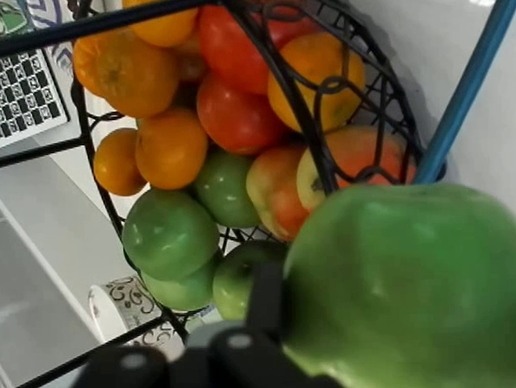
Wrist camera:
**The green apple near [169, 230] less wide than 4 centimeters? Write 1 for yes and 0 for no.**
0

